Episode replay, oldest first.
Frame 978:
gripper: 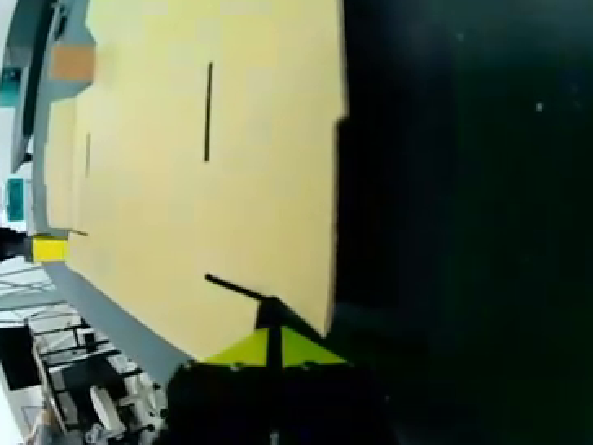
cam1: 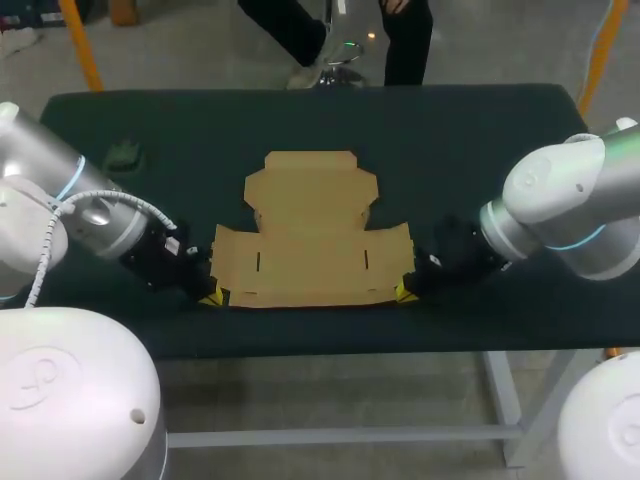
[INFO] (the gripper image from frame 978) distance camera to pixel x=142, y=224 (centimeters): 18
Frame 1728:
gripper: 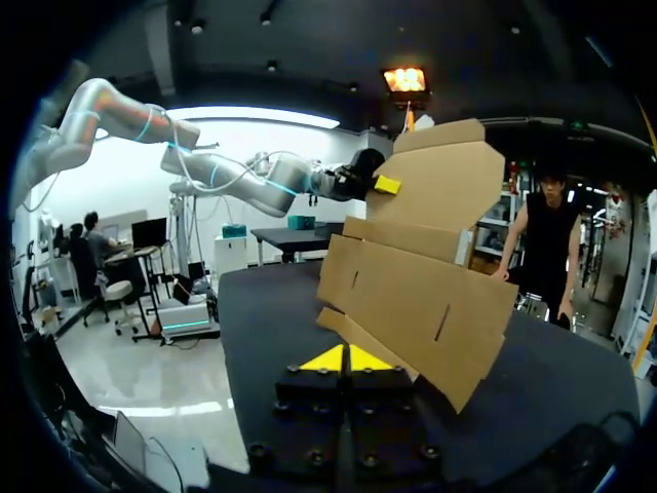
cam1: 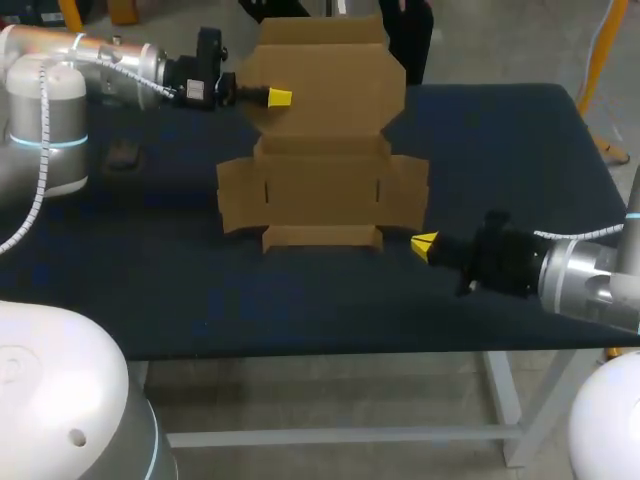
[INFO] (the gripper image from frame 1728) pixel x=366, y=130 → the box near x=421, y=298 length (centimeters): 404
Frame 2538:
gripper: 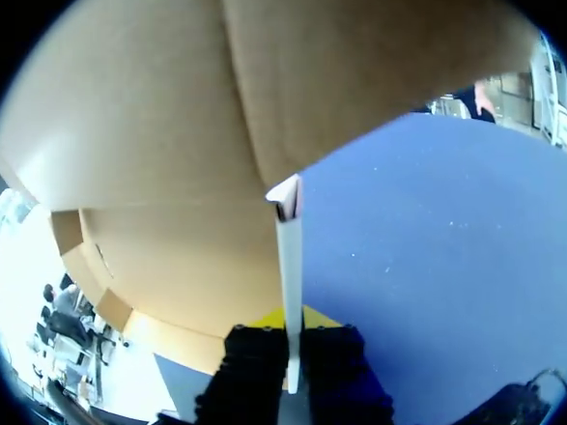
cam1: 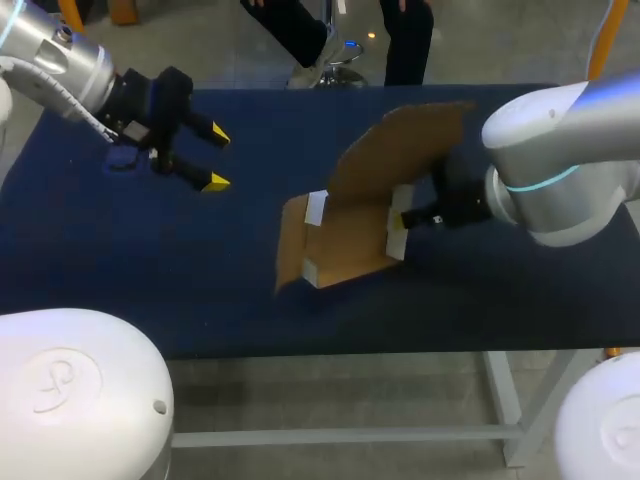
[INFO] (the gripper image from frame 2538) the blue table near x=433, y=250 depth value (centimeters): 15
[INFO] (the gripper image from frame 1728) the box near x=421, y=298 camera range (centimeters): 24
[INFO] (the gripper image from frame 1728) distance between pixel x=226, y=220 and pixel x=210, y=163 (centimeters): 263
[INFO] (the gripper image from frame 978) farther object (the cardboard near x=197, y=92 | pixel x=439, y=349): cardboard near x=197, y=92
